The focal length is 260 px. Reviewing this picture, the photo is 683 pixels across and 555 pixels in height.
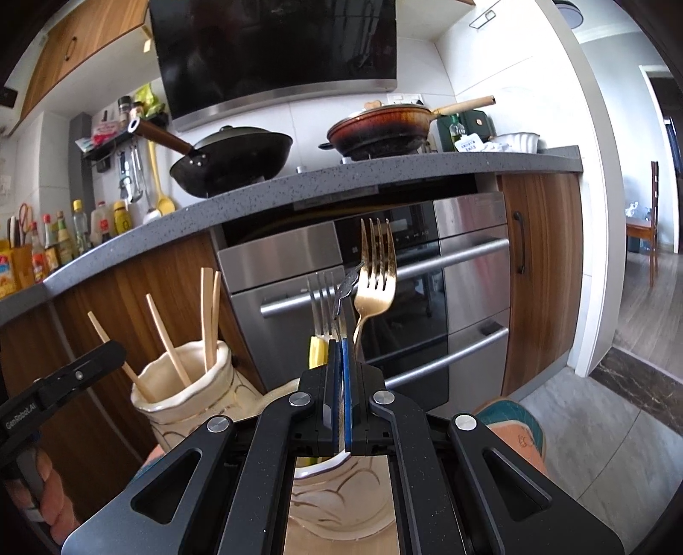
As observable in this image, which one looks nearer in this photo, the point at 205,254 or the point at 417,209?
the point at 205,254

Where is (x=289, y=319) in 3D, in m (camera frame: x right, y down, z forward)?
(-0.091, 0.066, 0.448)

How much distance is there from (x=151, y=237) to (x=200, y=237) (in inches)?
3.43

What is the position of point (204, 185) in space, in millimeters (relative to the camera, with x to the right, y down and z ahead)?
(-348, -244, 568)

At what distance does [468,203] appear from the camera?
0.47 m

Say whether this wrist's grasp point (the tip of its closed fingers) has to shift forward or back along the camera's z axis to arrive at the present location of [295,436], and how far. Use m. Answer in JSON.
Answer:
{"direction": "back", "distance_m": 0.059}

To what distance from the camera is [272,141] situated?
0.58m

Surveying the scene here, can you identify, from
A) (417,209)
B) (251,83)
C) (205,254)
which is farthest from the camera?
(251,83)

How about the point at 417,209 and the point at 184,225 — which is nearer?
the point at 184,225

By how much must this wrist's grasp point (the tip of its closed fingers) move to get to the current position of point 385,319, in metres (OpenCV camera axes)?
(0.082, 0.035, 0.364)

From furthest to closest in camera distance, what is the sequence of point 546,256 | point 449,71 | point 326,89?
point 449,71, point 326,89, point 546,256

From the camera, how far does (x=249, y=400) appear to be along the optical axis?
0.16 m

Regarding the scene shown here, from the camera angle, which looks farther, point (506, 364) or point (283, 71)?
point (283, 71)

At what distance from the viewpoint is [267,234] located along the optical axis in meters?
0.42

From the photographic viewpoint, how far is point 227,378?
0.477 ft

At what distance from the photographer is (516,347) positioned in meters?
0.61

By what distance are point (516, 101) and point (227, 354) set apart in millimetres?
1159

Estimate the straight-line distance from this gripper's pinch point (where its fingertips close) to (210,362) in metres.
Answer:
0.10

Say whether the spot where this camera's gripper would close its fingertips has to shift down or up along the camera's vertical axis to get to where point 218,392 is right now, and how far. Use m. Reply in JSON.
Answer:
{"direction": "down", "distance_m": 0.030}

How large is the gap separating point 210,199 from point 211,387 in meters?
0.31

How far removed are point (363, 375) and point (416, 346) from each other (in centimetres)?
46.3

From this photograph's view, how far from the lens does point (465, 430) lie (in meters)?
0.06

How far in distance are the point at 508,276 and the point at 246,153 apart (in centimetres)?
69.5

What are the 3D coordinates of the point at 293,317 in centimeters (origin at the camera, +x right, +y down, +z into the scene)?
(-8.3, 6.2, 44.9)

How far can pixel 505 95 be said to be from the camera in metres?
0.69

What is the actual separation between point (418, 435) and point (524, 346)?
77.8cm

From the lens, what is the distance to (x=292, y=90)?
2.575 feet
